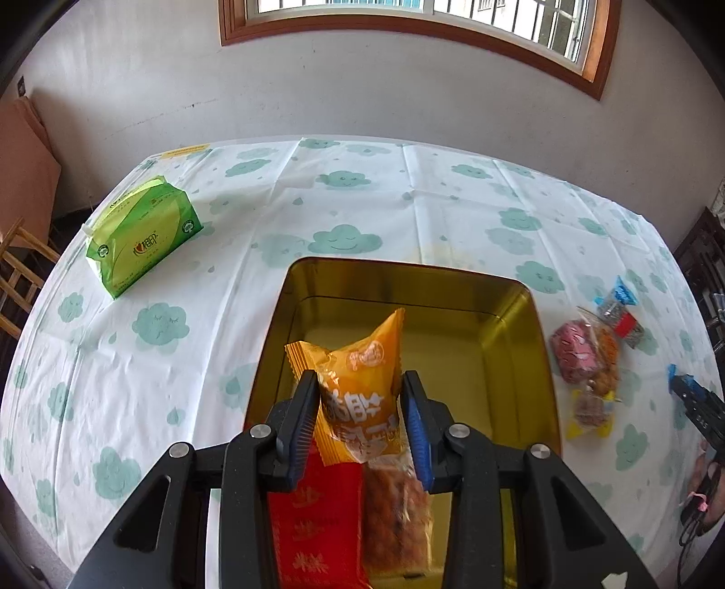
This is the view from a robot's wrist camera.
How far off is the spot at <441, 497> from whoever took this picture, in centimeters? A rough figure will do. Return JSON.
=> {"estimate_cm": 15}
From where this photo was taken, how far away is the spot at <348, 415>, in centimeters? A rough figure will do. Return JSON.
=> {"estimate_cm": 10}
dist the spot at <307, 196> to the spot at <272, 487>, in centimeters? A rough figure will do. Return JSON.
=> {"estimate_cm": 31}
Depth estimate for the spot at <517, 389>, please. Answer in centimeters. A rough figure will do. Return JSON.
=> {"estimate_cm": 18}
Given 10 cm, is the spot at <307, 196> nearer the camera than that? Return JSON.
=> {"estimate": false}
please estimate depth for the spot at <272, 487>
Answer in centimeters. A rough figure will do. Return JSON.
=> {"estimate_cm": 6}
